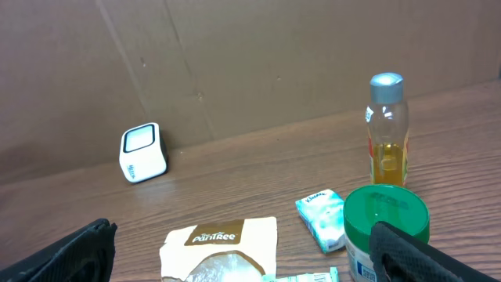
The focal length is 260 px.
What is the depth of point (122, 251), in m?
0.374
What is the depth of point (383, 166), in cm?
29.0
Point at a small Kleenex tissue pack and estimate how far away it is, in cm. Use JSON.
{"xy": [321, 207], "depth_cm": 31.1}
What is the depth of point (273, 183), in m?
0.426
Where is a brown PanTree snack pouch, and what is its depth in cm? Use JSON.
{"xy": [223, 251], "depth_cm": 28.7}
